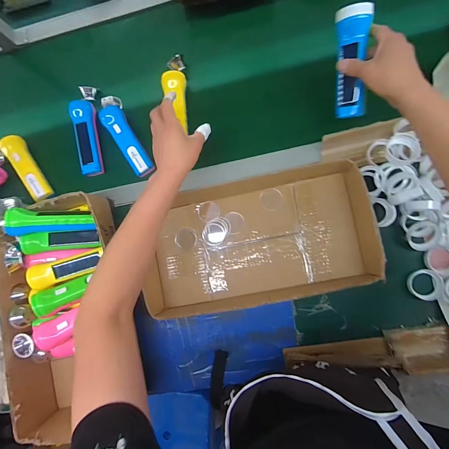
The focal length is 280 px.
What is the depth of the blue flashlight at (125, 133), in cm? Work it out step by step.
Edges: (102, 97), (143, 177)
Actual size ≈ 19.1 cm
Size in pixels = √((143 − 102)² + (177 − 97)²) = 90 px
Depth = focal length × actual size / size in pixels = 280 × 19.1 / 90 = 59.4 cm
